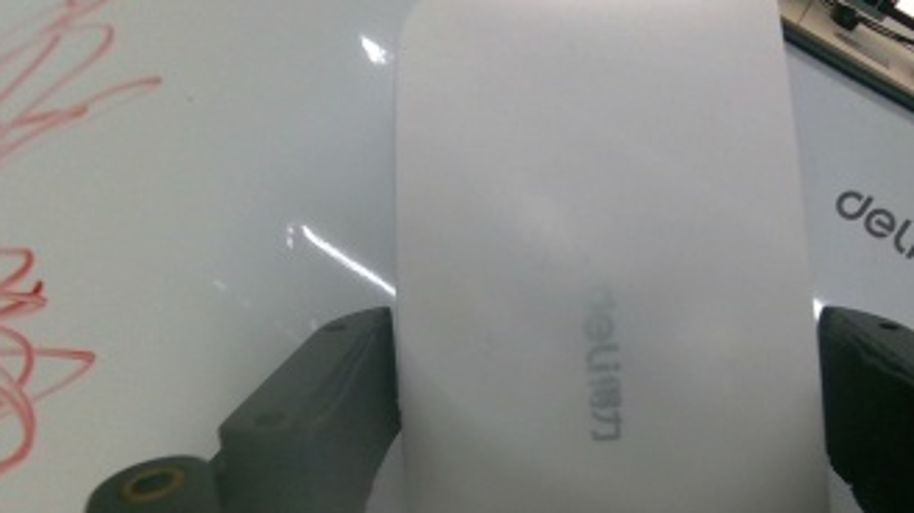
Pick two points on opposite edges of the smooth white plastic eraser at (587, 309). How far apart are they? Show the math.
Real span ≈ 5.8 cm
Endpoints: (396, 318), (808, 299)
Apparent span = √((808 − 396)² + (318 − 299)²) = 412 px
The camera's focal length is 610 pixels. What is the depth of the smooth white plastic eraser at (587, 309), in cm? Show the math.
Depth = focal length × real span / apparent span = 610 × 5.8 / 412 = 8.6 cm
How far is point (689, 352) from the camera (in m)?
0.08
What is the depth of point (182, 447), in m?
0.12
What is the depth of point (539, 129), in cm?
8.7
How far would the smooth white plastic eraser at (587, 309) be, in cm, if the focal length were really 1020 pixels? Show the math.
Depth = focal length × real span / apparent span = 1020 × 5.8 / 412 = 14.4 cm
